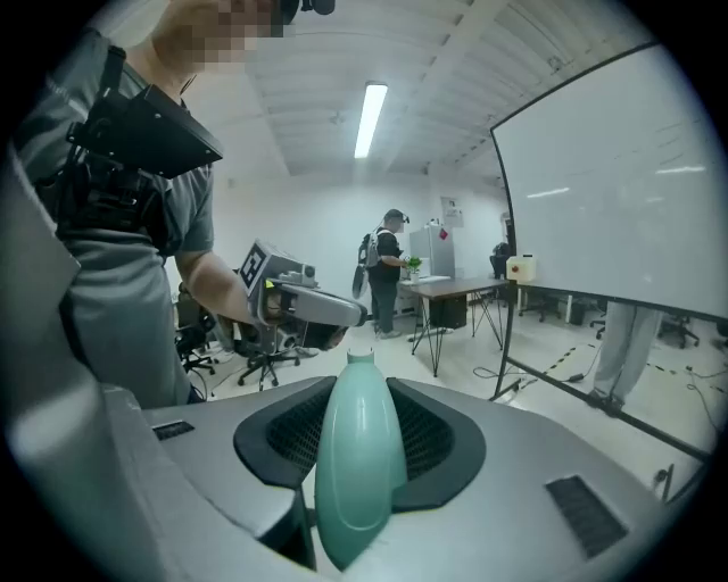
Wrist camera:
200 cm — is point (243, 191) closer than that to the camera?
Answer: nope
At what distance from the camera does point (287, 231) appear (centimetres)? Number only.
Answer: 361.1
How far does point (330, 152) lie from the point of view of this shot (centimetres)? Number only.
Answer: 316.4
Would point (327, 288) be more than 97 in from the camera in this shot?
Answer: yep
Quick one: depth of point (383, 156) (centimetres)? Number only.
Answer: 340.8
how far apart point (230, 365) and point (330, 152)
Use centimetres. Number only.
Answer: 457.2
